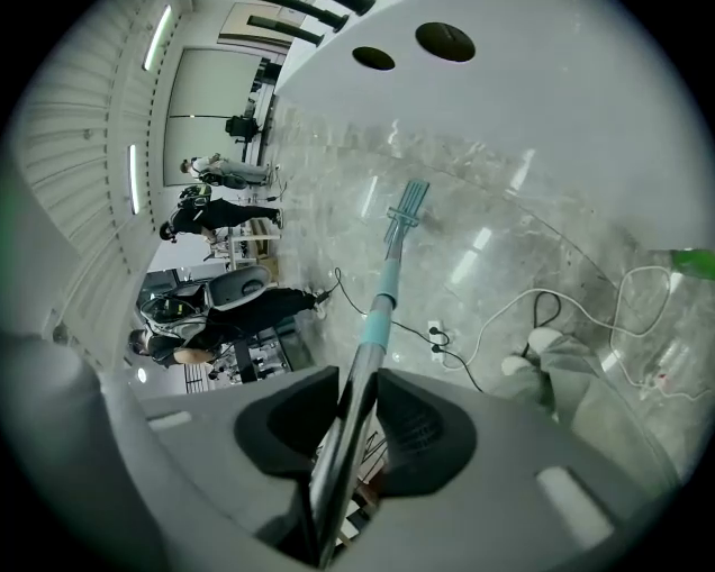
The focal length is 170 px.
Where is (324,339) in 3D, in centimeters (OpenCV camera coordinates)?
(-33.3, 54.3, 165.2)

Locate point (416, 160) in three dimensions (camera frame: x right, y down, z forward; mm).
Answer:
(264, -561, 632)

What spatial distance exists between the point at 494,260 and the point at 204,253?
5.75 meters

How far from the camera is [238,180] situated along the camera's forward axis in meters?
2.44

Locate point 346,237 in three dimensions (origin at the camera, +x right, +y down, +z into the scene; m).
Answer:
(-0.072, -0.327, 1.120)

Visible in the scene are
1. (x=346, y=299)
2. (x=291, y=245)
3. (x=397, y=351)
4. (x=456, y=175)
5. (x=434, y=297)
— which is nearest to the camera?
(x=456, y=175)

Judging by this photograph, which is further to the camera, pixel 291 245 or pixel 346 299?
pixel 291 245

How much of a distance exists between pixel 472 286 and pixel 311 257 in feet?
4.54

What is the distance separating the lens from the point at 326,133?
1.13 metres

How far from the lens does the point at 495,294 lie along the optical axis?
1.644ft

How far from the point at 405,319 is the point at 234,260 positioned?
2438 mm

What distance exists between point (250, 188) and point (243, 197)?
0.29m

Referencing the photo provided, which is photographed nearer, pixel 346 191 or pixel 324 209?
pixel 346 191

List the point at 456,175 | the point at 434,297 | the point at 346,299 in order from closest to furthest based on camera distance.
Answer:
1. the point at 456,175
2. the point at 434,297
3. the point at 346,299

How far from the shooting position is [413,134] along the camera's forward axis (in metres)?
0.60

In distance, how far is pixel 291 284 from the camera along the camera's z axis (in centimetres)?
224.5

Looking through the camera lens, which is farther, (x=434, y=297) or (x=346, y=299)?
(x=346, y=299)

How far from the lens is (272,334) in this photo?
2.15 metres

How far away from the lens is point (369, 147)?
0.82 m

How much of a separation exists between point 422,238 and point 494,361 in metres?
0.58

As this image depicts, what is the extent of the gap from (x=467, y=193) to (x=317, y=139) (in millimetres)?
1472

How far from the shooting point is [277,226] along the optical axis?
8.239 ft

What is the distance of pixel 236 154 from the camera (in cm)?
293.8
